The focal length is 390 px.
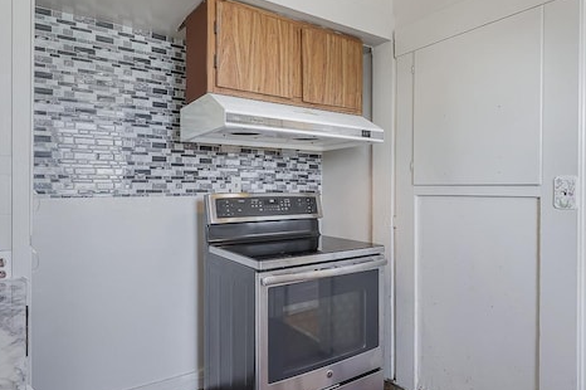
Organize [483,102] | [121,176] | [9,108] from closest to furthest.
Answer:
[9,108] < [483,102] < [121,176]

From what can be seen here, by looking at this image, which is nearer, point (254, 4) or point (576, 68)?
point (576, 68)

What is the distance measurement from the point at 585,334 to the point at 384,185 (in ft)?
3.89

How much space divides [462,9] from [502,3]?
0.20m

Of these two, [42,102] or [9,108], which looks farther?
[42,102]

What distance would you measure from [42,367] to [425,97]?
2.33 m

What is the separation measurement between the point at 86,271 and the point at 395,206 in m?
1.68

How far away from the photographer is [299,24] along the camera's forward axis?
203cm

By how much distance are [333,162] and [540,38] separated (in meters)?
1.43

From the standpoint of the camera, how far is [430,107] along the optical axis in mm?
2020

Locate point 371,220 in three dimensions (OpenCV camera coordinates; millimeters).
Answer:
(496, 162, 2404)

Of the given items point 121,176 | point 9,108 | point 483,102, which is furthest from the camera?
point 121,176

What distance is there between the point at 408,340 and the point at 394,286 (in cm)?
30

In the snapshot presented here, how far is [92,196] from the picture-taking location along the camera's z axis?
6.64ft

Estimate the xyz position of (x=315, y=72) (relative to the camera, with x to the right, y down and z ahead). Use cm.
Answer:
(12, -66, 207)

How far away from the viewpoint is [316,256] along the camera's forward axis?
1.82 metres

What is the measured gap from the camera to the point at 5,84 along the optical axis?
4.45 ft

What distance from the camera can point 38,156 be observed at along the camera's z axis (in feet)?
6.26

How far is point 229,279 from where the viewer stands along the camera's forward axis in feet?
6.20

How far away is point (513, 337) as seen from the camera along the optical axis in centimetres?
168

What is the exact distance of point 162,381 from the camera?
2.22 m

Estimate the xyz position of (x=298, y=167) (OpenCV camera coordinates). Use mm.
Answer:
(45, -191, 2728)

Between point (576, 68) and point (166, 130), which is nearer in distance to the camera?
point (576, 68)
